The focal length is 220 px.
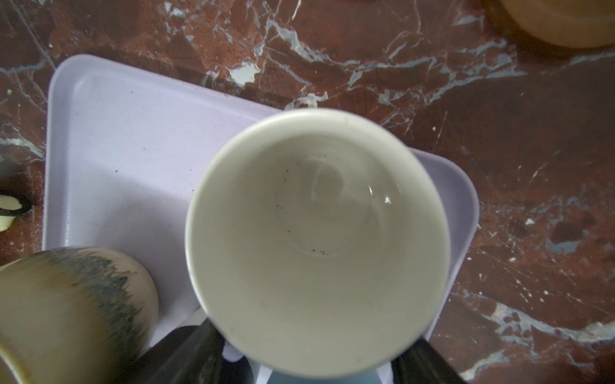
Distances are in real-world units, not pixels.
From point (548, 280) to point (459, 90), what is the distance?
0.424 ft

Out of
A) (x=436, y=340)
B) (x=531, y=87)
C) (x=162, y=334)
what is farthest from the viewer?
(x=162, y=334)

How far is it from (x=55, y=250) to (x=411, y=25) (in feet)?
0.860

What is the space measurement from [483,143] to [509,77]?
37 millimetres

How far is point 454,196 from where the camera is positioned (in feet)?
0.463

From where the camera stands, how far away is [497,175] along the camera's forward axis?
0.471 ft

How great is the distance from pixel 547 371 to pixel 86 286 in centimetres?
30.3

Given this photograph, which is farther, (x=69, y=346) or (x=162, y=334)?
(x=162, y=334)

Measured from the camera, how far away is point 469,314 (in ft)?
0.519

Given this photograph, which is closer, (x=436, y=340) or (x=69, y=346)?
(x=69, y=346)

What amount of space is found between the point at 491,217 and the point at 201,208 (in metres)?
0.172

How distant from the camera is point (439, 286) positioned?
6.1cm

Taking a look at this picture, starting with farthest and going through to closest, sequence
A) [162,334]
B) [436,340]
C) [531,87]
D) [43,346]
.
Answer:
[162,334] → [436,340] → [531,87] → [43,346]

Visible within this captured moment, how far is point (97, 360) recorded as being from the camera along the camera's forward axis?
0.120 metres

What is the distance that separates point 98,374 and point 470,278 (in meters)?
0.233

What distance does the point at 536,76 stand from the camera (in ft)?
0.439

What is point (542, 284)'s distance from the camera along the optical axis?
0.149 meters

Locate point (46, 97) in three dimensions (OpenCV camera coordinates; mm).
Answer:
(-215, -73, 179)

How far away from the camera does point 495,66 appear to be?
0.445 ft

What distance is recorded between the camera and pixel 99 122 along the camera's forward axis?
0.565 feet

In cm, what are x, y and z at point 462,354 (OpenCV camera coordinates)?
(11.1, 11.0, 16.3)

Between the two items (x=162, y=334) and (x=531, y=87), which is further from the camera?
(x=162, y=334)

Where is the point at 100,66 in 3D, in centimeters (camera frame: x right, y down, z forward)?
(-15.1, -8.6, 16.0)
